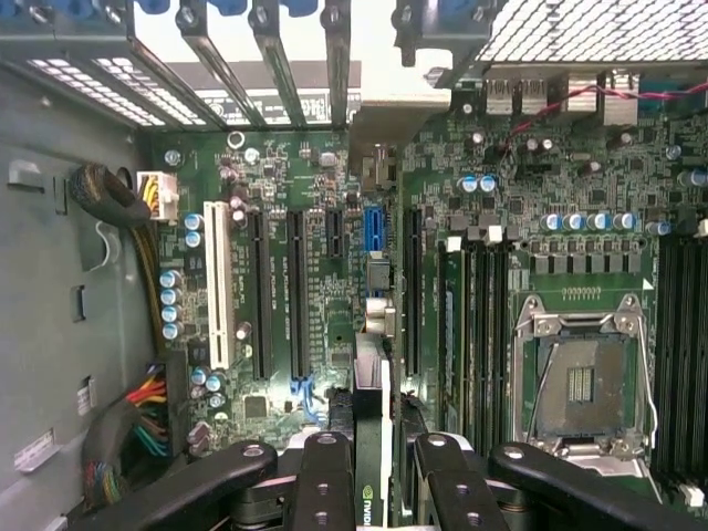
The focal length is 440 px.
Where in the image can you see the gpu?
[371,511]

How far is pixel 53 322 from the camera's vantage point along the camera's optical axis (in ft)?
0.525

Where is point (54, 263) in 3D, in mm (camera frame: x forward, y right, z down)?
(161, -112, -3)

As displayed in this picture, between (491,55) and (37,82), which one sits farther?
(491,55)

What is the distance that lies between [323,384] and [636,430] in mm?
181

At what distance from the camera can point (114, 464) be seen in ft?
0.568

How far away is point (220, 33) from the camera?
0.125m

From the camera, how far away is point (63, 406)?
0.539 ft

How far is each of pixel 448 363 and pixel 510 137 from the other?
0.411ft

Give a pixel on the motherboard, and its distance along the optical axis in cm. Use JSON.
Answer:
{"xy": [287, 178], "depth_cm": 23.2}

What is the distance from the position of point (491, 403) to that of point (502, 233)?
0.313 feet

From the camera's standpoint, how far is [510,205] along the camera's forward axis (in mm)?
235

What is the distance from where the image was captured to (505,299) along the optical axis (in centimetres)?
23.5

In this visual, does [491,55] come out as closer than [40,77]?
No

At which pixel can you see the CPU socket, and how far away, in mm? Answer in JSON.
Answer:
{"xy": [582, 382], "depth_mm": 244}

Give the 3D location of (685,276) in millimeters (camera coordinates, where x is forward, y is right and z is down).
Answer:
(238, 184, 3)

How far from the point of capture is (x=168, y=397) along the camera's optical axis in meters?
0.214

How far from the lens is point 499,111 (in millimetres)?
216

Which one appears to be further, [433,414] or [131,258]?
[433,414]

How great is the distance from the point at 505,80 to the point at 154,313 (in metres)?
0.217
